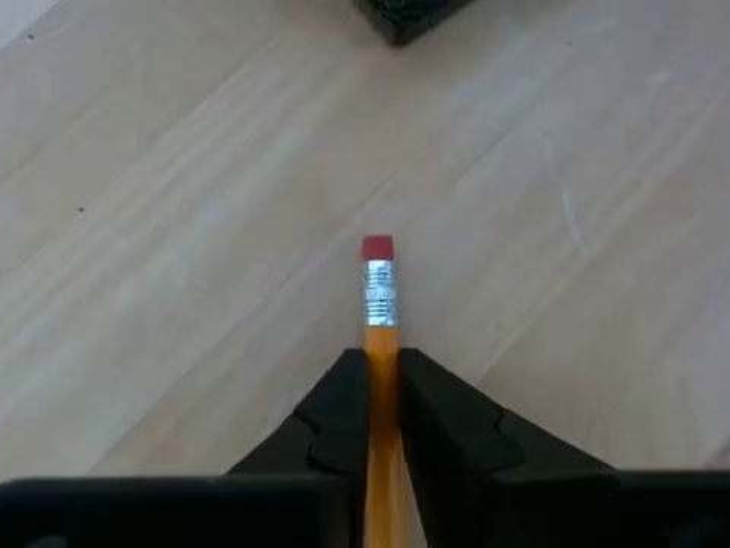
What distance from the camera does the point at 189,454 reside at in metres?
0.099

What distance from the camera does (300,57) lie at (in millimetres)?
110

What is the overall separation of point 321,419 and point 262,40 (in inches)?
3.37

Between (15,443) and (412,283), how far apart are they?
3.57 inches

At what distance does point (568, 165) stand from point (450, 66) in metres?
0.034

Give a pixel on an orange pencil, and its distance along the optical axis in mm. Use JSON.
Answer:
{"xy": [379, 341], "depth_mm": 100}

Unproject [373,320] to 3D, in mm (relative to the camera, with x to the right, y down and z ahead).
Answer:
(1, 9, 100)

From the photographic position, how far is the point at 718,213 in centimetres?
10.8

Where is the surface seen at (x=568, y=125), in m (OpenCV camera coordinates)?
(0.044, -0.032, 0.110)

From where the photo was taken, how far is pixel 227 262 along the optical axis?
104 mm

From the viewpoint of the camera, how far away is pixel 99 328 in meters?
0.102

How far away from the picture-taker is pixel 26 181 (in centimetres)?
10.5

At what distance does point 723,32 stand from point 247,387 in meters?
0.129

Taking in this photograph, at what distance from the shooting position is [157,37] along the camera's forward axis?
0.110m

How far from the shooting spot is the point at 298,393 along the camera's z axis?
0.101 meters
